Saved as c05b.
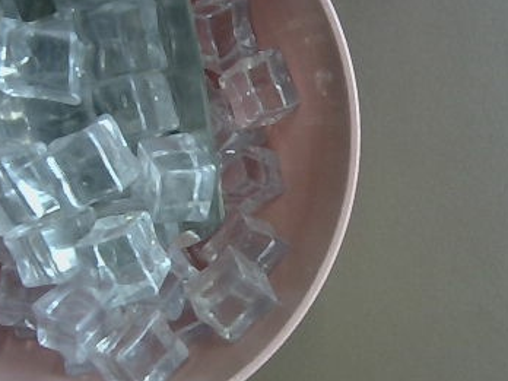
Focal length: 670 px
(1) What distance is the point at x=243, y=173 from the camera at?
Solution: About 0.262 m.
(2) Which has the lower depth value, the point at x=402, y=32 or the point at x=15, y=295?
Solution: The point at x=15, y=295.
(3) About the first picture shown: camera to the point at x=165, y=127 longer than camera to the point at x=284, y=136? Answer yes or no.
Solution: No.
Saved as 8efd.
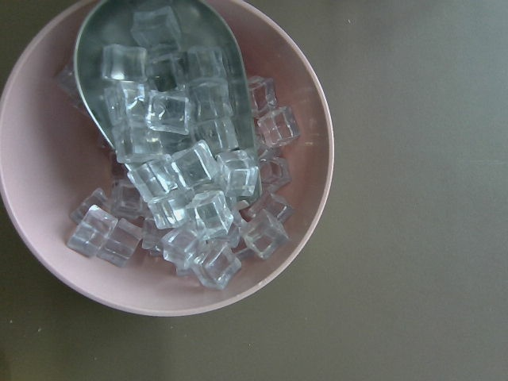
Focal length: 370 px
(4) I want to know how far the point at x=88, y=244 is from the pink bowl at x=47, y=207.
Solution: About 0.036 m.
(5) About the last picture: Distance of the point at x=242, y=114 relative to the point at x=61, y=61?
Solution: About 0.120 m.
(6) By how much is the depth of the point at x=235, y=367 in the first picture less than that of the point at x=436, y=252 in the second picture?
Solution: 0.115 m.
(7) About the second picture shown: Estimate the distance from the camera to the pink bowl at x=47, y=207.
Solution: About 0.239 m.
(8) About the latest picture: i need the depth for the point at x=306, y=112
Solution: About 0.251 m.
